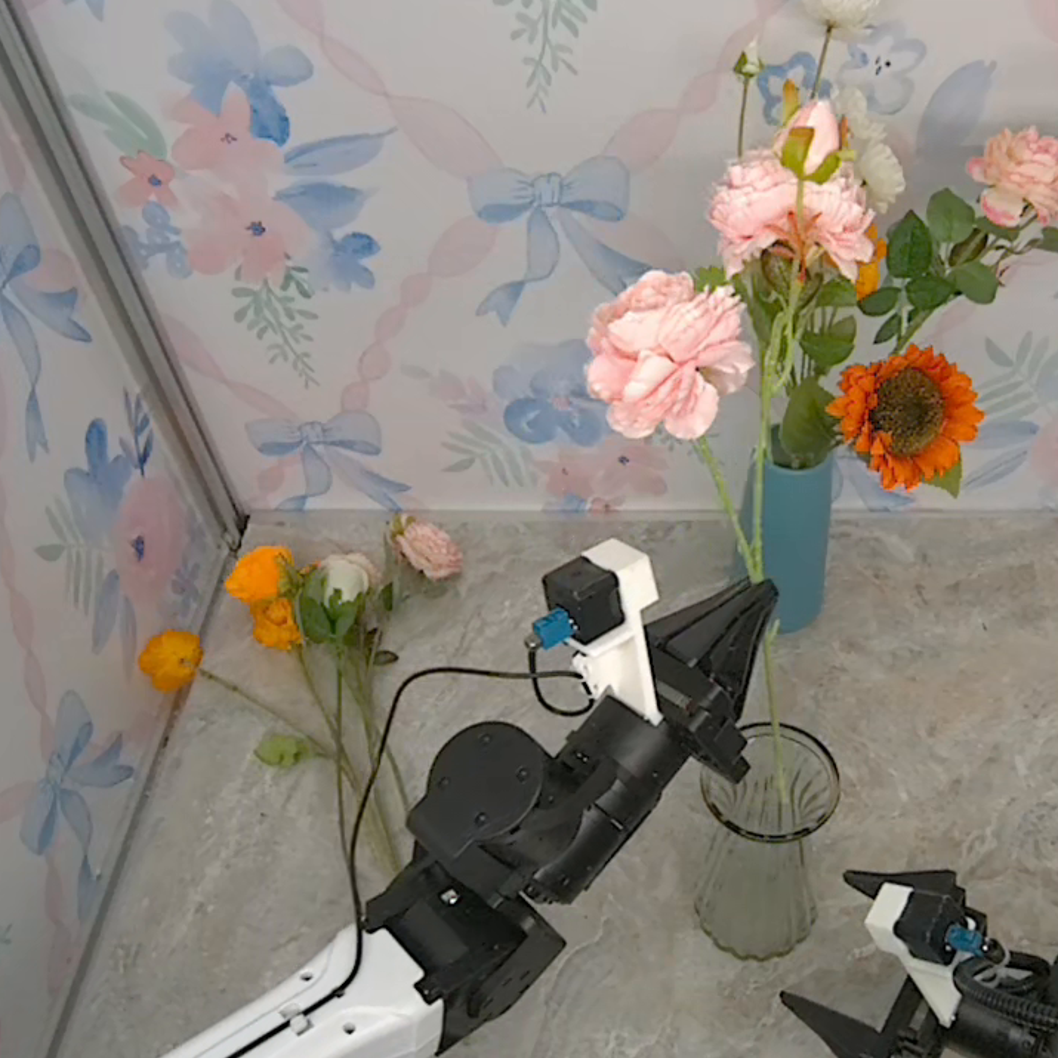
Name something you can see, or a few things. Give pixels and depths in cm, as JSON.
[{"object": "orange ranunculus flower bunch", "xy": [259, 577], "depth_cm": 111.6}]
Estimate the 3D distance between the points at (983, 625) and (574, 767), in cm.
67.9
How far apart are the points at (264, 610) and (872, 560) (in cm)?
63.8
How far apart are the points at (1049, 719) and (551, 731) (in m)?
0.483
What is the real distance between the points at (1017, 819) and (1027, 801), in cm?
2.3
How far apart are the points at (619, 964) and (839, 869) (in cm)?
20.9
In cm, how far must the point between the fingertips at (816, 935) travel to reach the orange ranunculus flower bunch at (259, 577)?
69.1
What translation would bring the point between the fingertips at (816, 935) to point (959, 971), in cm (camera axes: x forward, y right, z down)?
-6.4, 8.1, 0.4
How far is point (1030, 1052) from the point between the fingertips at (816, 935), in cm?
15.4
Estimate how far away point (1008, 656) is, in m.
1.124
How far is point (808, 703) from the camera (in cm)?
108.3
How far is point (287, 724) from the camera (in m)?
1.058
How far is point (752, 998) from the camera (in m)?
0.897
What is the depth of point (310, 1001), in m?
0.500
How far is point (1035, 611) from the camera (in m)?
1.159
